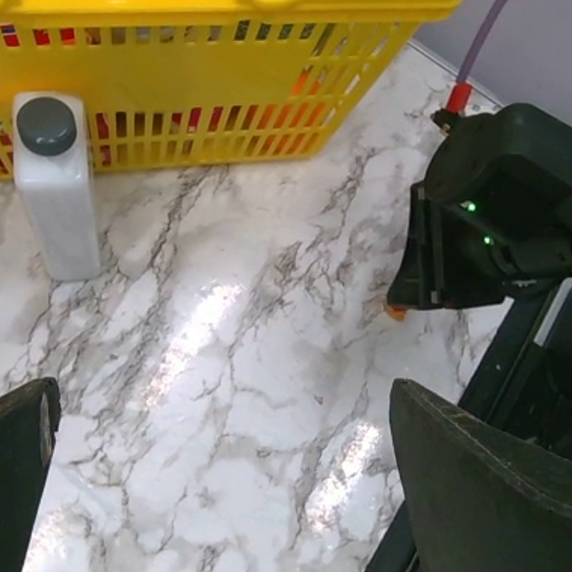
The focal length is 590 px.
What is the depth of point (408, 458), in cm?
13.4
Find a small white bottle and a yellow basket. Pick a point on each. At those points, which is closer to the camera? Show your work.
Small white bottle: at (53, 171), depth ≈ 37.1 cm
Yellow basket: at (190, 77), depth ≈ 42.7 cm
Comparison: 37.1 < 42.7
Closer: small white bottle
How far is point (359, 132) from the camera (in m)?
0.627
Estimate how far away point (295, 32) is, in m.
0.396
